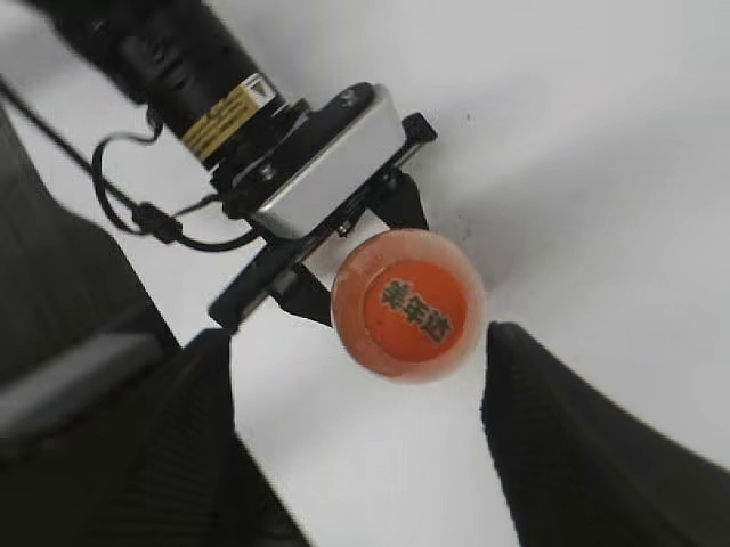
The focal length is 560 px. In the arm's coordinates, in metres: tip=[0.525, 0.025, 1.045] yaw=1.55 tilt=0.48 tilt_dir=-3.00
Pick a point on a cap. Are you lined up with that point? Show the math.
Cap: at (411, 301)
Where the gripper would land: (371, 346)
Offset right in the image ≈ 0.012 m
Offset up in the image ≈ 0.013 m
Image right, in the arm's axes = (cos(yaw), sin(yaw)) = (cos(1.55), sin(1.55)) = (0.021, 1.000)
Image up, in the arm's axes = (-sin(yaw), cos(yaw)) = (-1.000, 0.021)
Move = offset right · image right + offset up · image up = 0.012 · (0.021, 1.000) + 0.013 · (-1.000, 0.021) = (-0.013, 0.012) m
New position = tip + move = (0.525, 0.025) + (-0.013, 0.012) = (0.512, 0.037) m
Distance to move = √((-0.013)² + 0.012²) = 0.018 m
Lined up (within 0.02 m)? 0.018 < 0.02, so yes
